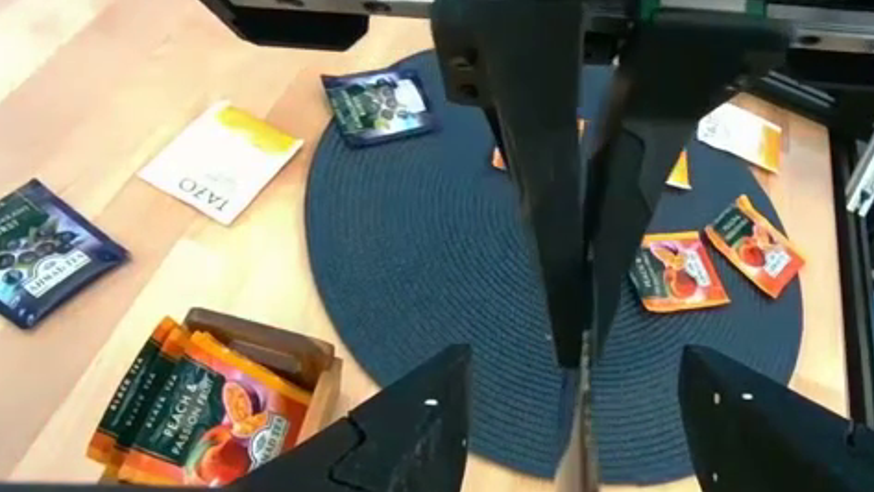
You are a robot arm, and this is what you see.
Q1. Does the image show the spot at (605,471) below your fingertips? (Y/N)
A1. Y.

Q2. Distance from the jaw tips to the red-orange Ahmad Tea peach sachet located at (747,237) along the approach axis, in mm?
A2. The red-orange Ahmad Tea peach sachet located at (747,237) is 371 millimeters ahead.

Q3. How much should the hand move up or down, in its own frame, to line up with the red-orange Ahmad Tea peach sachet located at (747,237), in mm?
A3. The up/down move of the end effector in its own frame that lines it up with the red-orange Ahmad Tea peach sachet located at (747,237) is 87 millimeters down.

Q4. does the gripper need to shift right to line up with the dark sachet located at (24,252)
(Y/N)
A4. N

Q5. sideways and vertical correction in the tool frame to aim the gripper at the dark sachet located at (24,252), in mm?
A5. The sideways and vertical offset from the gripper's axis to the dark sachet located at (24,252) is 280 millimeters left and 49 millimeters down.

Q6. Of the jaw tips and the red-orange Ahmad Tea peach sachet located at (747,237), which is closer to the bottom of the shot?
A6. The jaw tips are nearer the bottom of the shot than the red-orange Ahmad Tea peach sachet located at (747,237).

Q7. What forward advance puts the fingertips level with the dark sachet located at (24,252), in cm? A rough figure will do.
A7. Roughly 21 centimeters ahead of the tips.

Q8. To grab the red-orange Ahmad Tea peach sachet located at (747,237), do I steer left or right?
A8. Confirmed: right.

